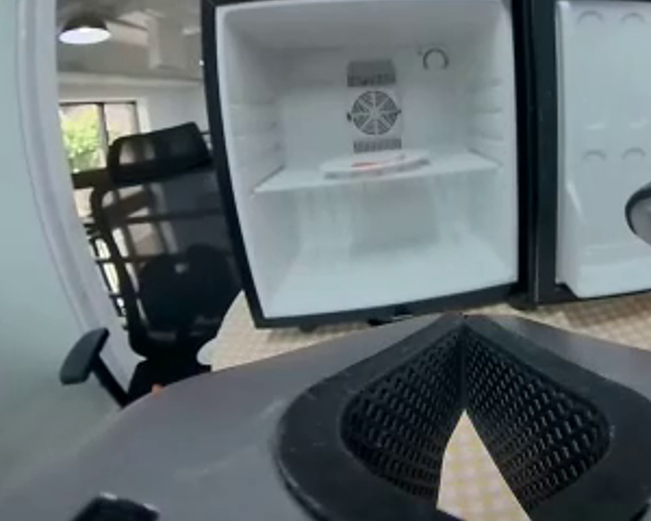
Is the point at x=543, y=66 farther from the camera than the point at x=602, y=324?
no

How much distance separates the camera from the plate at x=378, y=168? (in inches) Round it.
17

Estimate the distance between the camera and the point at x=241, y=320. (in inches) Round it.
25

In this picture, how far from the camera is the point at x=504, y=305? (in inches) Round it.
19

